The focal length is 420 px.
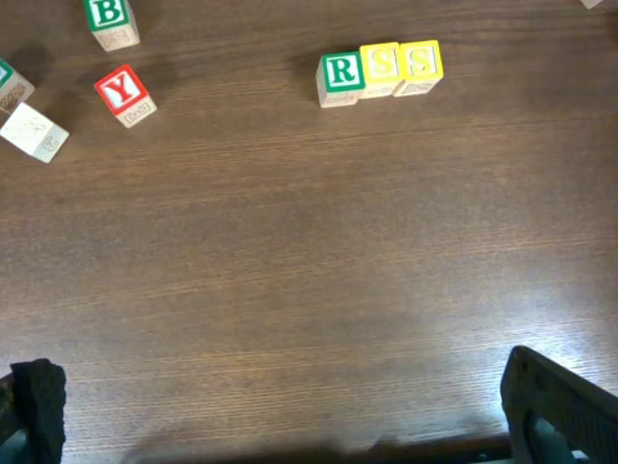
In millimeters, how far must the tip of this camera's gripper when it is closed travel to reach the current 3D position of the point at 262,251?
240

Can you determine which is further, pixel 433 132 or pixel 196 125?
pixel 433 132

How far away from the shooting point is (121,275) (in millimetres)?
318

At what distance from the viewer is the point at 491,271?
35.2cm

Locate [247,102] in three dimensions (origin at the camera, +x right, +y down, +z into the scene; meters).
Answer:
(-0.051, -0.106, 0.339)

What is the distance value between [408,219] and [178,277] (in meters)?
0.191

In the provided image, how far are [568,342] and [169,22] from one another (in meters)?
0.419

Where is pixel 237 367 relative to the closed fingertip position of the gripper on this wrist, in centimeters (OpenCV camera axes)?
(-4.7, 7.3, 22.9)

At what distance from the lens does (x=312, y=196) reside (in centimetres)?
34.0

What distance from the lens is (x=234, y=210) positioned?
33.2 centimetres

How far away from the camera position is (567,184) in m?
0.364

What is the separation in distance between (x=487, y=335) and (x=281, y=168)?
214 mm

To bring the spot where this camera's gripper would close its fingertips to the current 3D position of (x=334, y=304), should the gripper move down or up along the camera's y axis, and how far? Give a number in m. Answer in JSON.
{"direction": "down", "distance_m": 0.024}

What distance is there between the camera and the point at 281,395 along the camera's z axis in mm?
326

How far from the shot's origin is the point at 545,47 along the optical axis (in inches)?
14.60

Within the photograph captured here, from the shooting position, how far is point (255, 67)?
342mm

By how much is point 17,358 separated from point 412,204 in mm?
336

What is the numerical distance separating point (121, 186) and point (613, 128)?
1.349ft

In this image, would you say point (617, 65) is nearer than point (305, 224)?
No

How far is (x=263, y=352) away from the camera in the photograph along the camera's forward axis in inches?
12.87

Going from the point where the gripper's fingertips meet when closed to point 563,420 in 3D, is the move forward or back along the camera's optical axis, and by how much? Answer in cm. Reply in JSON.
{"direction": "back", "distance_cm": 1.7}

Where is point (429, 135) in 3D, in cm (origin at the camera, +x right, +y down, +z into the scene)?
(9.8, -7.9, 35.4)

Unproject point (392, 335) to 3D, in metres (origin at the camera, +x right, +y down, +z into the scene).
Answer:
(0.065, 0.083, 0.339)

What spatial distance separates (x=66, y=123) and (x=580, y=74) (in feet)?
1.412

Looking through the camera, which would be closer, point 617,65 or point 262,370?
point 262,370
